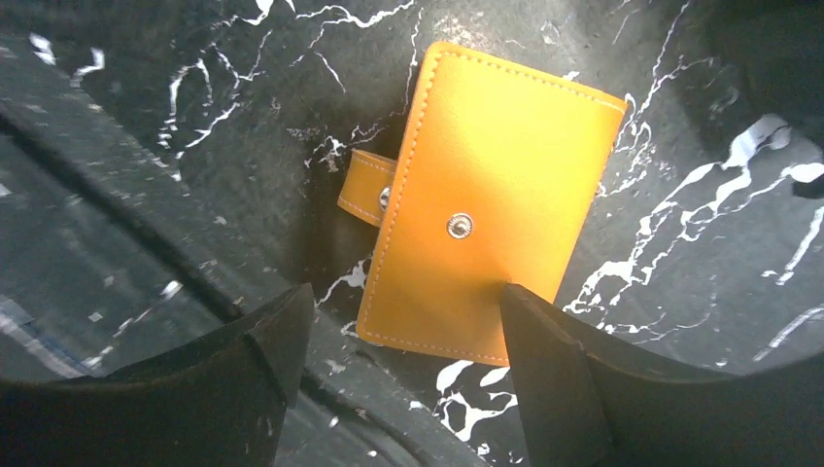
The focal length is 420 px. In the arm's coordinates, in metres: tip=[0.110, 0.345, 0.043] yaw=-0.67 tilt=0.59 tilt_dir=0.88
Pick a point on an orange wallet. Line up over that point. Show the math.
Orange wallet: at (476, 204)
Where the gripper would land: (407, 291)
Gap right in the picture ≈ 0.022 m
Gap up in the picture ≈ 0.032 m
Picture right, in the arm's axes = (cos(yaw), sin(yaw)) = (cos(-0.67), sin(-0.67)) = (0.784, -0.621)
Picture up, in the arm's axes = (-sin(yaw), cos(yaw)) = (0.621, 0.784)
Move = gap right × picture right + gap up × picture up = 0.022 × (0.784, -0.621) + 0.032 × (0.621, 0.784) = (0.037, 0.011) m
New position = tip + move = (0.110, 0.345) + (0.037, 0.011) = (0.147, 0.356) m
Distance to move = √(0.037² + 0.011²) = 0.039 m
Lined up already (within 0.02 m)? 0.039 ≥ 0.02, so no
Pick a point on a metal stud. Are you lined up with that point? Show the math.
Metal stud: at (459, 226)
Where the gripper would land: (407, 291)
Gap right in the picture ≈ 0.016 m
Gap up in the picture ≈ 0.024 m
Picture right, in the arm's axes = (cos(yaw), sin(yaw)) = (cos(-0.67), sin(-0.67)) = (0.784, -0.621)
Picture up, in the arm's axes = (-sin(yaw), cos(yaw)) = (0.621, 0.784)
Move = gap right × picture right + gap up × picture up = 0.016 × (0.784, -0.621) + 0.024 × (0.621, 0.784) = (0.027, 0.009) m
New position = tip + move = (0.110, 0.345) + (0.027, 0.009) = (0.137, 0.354) m
Distance to move = √(0.027² + 0.009²) = 0.028 m
Lined up (within 0.02 m)? 0.028 ≥ 0.02, so no
